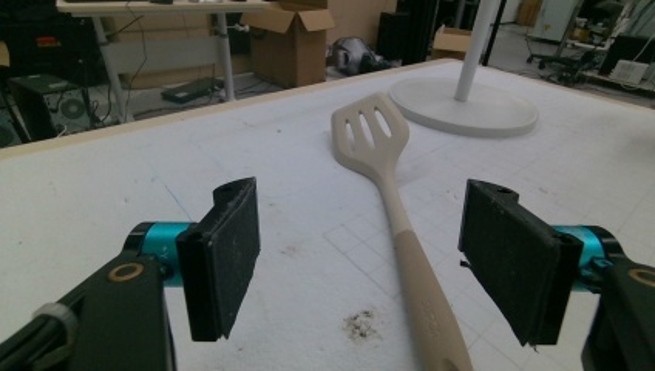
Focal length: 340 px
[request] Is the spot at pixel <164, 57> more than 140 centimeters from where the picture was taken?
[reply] yes
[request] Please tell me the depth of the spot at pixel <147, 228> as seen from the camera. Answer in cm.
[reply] 8
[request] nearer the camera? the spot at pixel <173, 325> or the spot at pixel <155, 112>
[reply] spot at pixel <173, 325>
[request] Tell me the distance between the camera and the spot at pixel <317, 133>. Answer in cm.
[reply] 40
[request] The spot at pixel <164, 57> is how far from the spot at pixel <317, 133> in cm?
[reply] 176
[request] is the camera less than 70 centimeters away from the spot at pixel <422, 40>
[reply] no
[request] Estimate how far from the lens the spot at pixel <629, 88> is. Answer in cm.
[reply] 278
